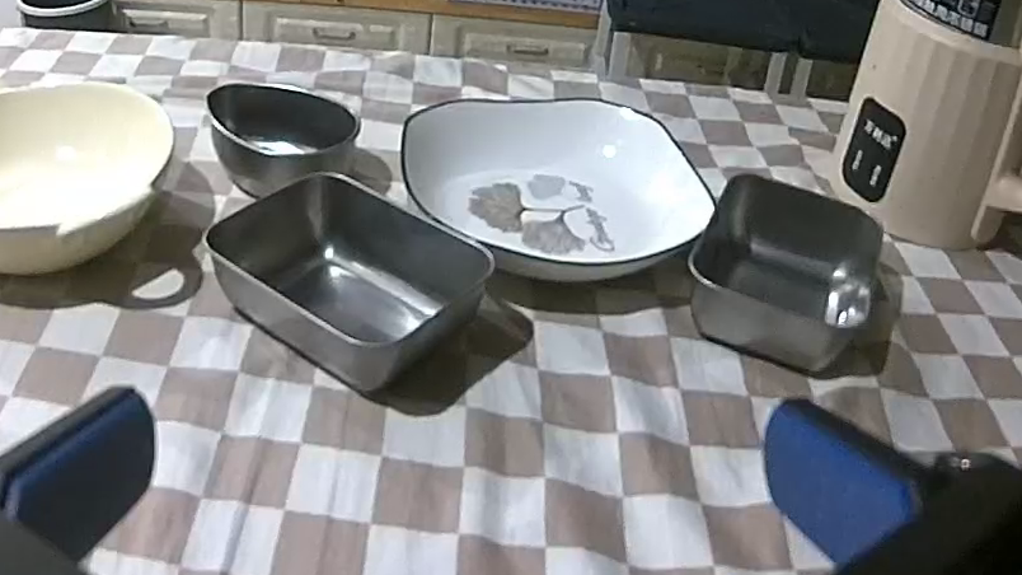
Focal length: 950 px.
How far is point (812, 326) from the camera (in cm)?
46.5
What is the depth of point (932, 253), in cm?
59.1
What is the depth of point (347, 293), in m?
0.51
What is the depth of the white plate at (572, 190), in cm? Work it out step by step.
Real size ≈ 19.0 cm
Opposite edges: (408, 190), (707, 190)
Apparent size = 707 − 408 = 299 px
Depth = focal length × real size ÷ apparent size = 950 × 19.0 ÷ 299 = 60.4 cm
